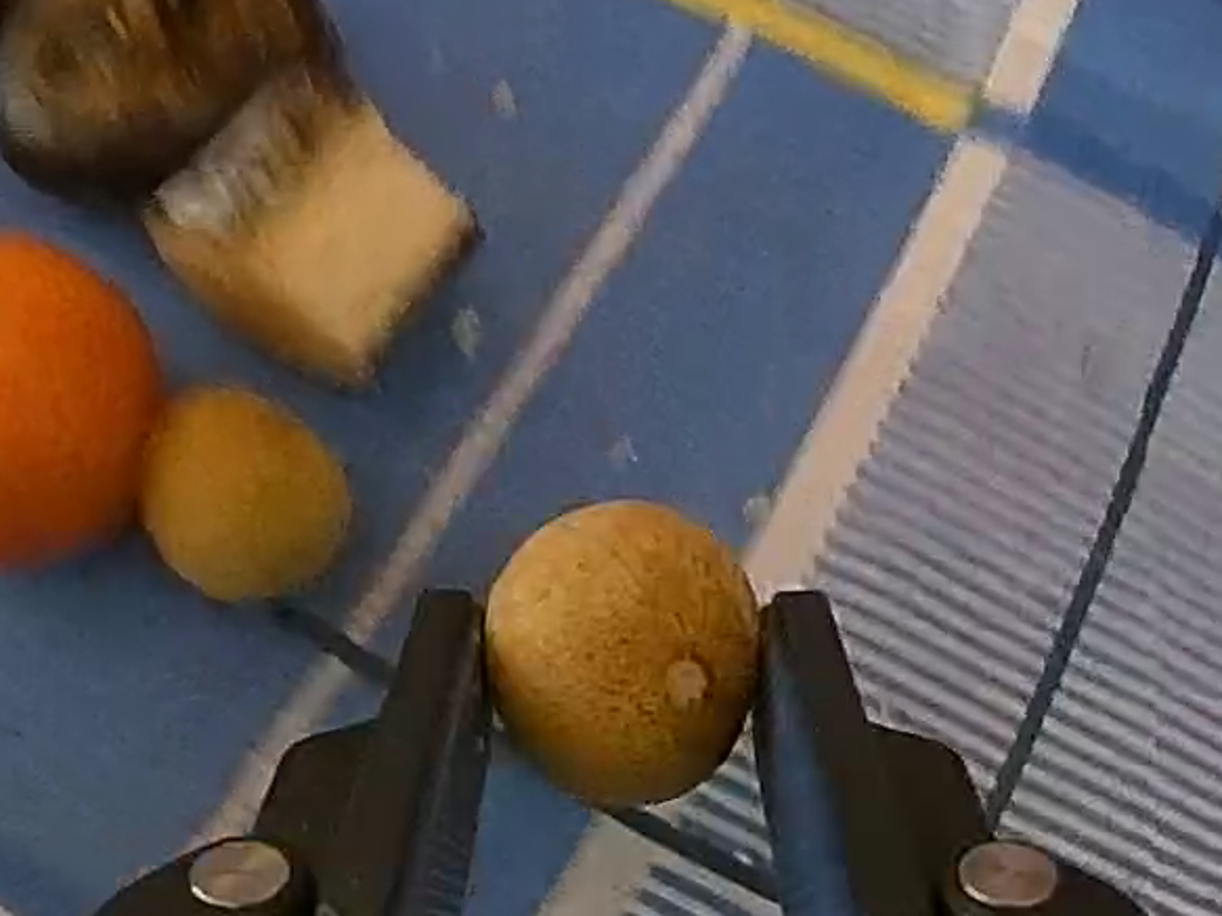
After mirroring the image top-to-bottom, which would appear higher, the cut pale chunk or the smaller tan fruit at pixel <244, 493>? The smaller tan fruit
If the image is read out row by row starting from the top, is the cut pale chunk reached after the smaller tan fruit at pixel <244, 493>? No
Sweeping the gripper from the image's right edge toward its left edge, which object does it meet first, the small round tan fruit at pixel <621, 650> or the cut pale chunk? The small round tan fruit
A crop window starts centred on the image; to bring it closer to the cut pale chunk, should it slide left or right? Left
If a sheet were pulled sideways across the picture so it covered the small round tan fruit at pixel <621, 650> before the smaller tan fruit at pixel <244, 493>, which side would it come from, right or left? Right
